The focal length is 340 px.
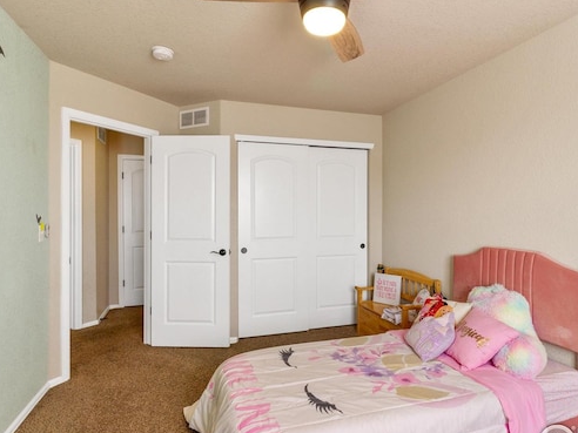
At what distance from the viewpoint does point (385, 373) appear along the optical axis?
1.76 metres

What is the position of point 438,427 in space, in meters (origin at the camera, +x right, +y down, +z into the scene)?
(0.64, 0.90, 1.38)

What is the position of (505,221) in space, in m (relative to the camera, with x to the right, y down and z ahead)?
(1.50, 0.04, 2.30)

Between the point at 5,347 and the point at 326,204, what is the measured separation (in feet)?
9.35

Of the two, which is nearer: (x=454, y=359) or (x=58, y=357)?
(x=454, y=359)

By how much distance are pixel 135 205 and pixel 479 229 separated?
14.1 feet

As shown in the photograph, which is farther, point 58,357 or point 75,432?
point 58,357

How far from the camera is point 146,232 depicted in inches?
133

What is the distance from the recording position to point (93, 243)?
4.14 m

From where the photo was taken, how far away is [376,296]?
3.52 metres

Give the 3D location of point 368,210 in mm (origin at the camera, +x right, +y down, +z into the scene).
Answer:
(922, -59, 3914)

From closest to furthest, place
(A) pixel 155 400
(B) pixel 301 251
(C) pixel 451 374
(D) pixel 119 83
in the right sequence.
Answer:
(C) pixel 451 374, (A) pixel 155 400, (D) pixel 119 83, (B) pixel 301 251

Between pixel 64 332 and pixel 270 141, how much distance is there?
95.2 inches

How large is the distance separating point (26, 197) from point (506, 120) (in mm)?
3210

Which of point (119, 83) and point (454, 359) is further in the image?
point (119, 83)

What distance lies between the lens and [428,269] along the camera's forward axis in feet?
10.1

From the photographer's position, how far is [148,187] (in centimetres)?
337

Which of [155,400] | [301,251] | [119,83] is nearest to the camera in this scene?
[155,400]

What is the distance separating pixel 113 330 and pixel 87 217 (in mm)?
1334

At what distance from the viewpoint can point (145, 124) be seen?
10.9 ft

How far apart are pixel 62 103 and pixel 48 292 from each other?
1.41 metres

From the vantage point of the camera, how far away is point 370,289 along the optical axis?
11.9 ft

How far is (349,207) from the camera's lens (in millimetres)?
3871
